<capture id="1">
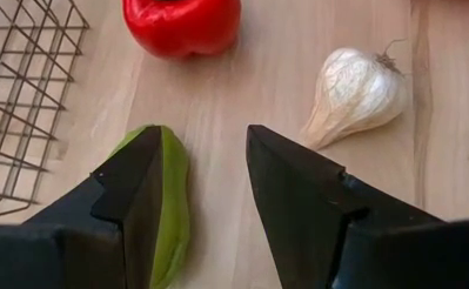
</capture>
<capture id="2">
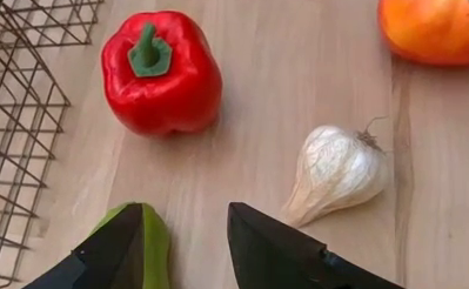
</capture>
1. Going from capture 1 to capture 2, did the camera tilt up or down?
up
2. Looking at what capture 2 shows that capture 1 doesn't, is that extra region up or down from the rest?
up
